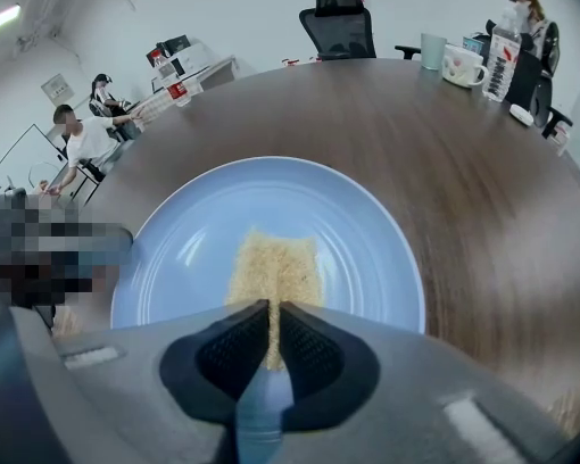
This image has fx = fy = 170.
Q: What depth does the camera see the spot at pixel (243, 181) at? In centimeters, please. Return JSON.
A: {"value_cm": 17.8}
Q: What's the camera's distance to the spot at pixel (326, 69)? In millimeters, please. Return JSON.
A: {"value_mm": 375}
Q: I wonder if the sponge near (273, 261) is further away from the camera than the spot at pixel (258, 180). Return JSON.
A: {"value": false}
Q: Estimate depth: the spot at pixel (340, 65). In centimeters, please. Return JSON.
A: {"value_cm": 38.6}
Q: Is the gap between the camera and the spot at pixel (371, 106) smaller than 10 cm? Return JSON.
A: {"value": false}
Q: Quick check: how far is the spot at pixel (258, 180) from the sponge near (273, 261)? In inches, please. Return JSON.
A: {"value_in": 3.6}
